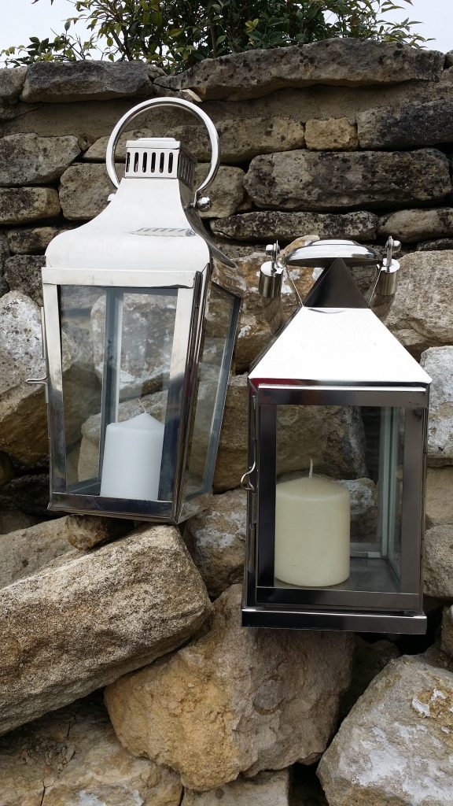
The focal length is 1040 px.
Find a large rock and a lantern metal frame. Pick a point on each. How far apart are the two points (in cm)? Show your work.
Large rock: at (308, 68), depth: about 133.5 cm
Lantern metal frame: at (180, 356), depth: about 101.2 cm
Gap across the image: about 41.2 cm
Depth gap = 133.5 - 101.2 = 32.3 cm
Distance = sqrt(gap across the image^2 + depth gap^2) = sqrt(41.2^2 + 32.3^2) = 52.4 cm
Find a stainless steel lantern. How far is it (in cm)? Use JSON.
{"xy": [139, 340], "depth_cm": 105.5}
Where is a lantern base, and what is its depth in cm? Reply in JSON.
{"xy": [335, 620], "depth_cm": 98.6}
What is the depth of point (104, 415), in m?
1.075
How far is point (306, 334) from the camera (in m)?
0.997
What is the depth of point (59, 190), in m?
1.432
